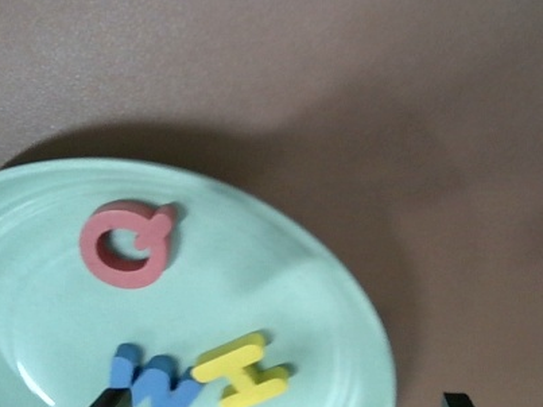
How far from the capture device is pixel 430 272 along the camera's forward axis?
202 millimetres

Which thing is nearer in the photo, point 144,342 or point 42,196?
point 42,196

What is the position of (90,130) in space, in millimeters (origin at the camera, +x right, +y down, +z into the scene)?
(-62, -25, 188)

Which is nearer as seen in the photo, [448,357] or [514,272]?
[514,272]

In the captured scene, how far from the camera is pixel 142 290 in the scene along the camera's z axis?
0.21m

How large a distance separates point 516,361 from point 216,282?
0.14 metres

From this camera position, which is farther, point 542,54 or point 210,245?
point 210,245

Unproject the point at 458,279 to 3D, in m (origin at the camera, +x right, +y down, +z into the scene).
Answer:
(0.075, 0.031, 0.203)

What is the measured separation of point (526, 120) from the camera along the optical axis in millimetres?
175

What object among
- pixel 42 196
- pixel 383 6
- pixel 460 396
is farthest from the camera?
pixel 42 196

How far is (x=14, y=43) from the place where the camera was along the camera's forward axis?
0.18m

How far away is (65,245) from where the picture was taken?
203 millimetres

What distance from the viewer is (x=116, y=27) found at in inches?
6.84

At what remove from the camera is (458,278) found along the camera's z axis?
0.20 metres

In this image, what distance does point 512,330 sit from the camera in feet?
0.70

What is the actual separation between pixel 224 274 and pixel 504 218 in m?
0.11

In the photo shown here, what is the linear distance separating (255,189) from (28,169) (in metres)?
0.07

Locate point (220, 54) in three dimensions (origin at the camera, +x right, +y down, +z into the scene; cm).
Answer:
(-1.6, -4.9, 17.4)

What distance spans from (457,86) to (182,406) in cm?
16.9

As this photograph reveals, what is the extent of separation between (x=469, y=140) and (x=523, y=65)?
3.0 centimetres

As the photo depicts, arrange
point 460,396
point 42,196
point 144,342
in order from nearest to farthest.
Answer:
point 460,396 → point 42,196 → point 144,342

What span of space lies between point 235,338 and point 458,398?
10.2 cm

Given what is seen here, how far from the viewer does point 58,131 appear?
190mm
